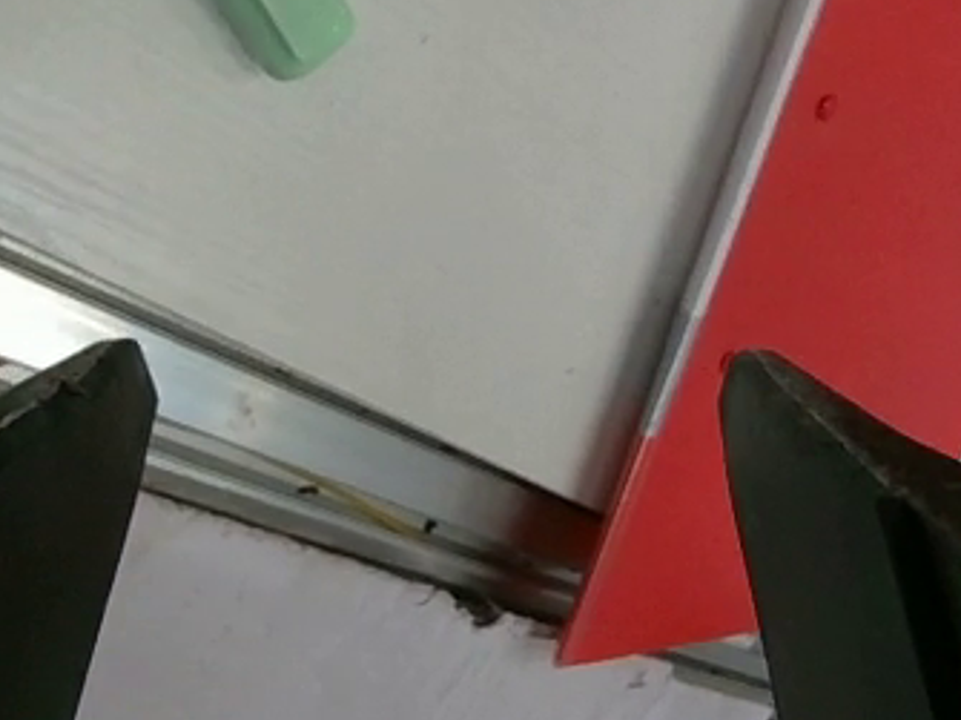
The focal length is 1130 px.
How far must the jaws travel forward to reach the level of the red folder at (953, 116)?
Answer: 0.21 m in the pointing direction.
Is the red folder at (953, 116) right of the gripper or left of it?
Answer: Going by the photo, right.
